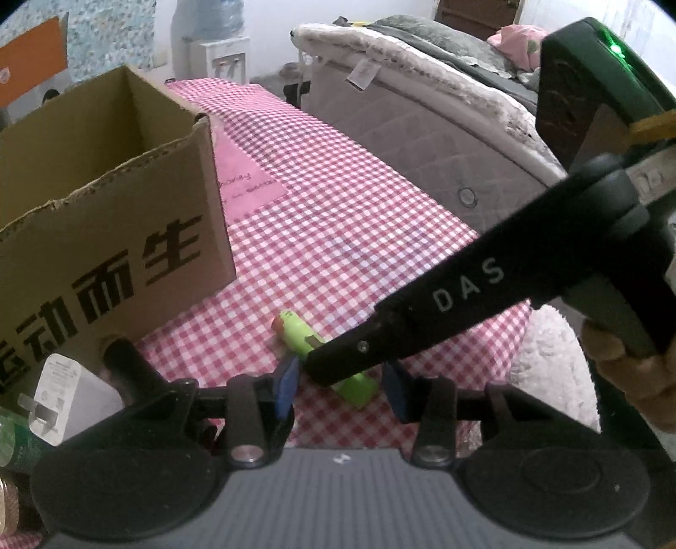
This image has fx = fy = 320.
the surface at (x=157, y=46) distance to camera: 106.7 centimeters.
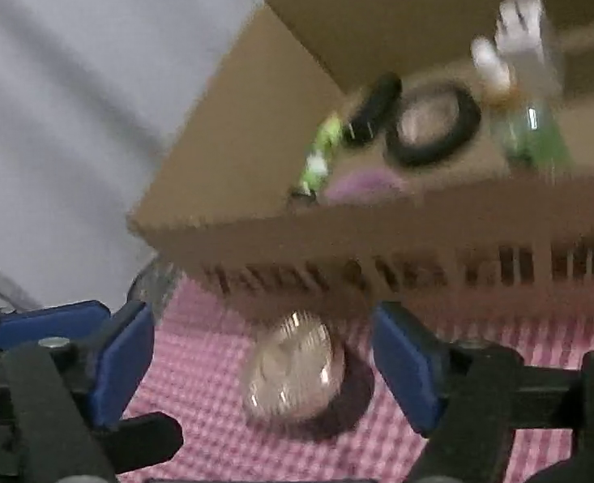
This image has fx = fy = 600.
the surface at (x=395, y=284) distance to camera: 28.6 centimeters.
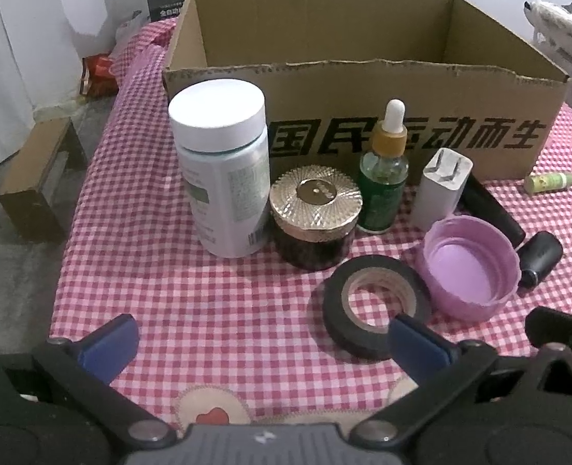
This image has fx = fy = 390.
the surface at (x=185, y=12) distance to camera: 28.9 centimeters.
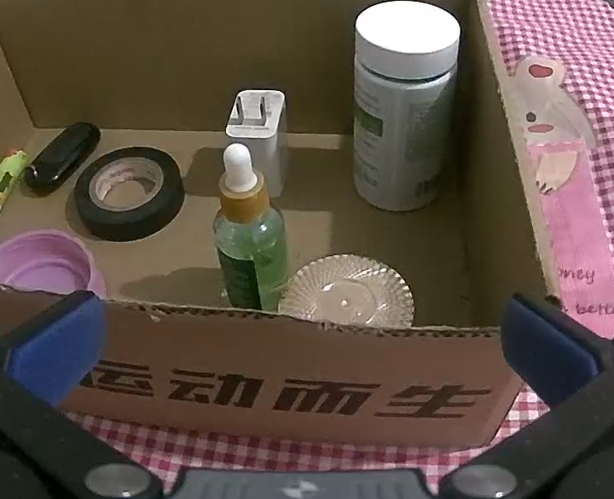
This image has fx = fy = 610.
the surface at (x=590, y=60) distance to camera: 43.5 centimeters.
